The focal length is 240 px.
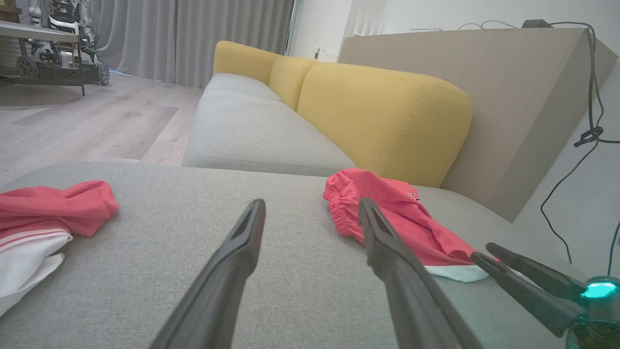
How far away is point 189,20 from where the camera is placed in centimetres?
292.7

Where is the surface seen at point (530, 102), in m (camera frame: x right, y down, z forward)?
(0.639, -0.187, 0.652)

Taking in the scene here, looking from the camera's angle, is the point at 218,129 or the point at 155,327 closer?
the point at 155,327

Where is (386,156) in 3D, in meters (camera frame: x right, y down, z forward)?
(0.260, -0.035, 0.787)

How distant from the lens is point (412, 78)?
2.524 ft

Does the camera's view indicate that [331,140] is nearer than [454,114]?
No

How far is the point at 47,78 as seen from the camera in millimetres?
1791

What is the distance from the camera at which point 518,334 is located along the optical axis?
28.4cm

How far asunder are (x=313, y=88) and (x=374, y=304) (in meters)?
1.321

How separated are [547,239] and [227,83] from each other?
75.45 inches

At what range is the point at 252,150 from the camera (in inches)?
27.28

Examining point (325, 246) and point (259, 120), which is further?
point (259, 120)

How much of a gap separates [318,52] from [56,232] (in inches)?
91.92

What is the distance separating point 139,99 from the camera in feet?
6.785

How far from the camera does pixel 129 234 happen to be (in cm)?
27.2

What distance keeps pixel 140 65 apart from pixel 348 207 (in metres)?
3.648

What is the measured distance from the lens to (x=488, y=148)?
756mm

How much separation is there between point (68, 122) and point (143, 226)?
5.336 feet

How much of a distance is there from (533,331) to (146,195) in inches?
22.34

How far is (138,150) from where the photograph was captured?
1.241 meters

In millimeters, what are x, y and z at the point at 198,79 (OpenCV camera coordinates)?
(-1494, -1195, 3210)

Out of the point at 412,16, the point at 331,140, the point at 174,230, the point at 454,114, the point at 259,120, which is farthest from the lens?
the point at 412,16

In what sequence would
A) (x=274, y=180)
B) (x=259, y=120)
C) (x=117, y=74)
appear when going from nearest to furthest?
1. (x=274, y=180)
2. (x=259, y=120)
3. (x=117, y=74)
